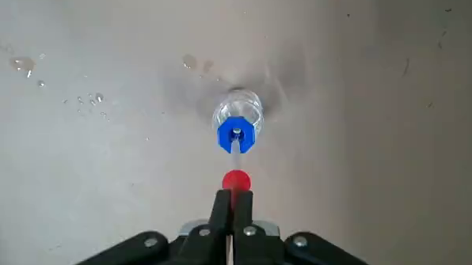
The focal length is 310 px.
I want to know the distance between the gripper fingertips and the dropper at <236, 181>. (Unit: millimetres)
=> around 13 mm
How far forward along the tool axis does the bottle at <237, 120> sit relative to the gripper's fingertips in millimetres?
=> around 135 mm
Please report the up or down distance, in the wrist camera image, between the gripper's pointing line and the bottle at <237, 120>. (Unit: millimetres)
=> 18 mm up
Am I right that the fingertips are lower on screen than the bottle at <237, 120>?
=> yes
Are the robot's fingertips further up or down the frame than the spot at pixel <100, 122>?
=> down
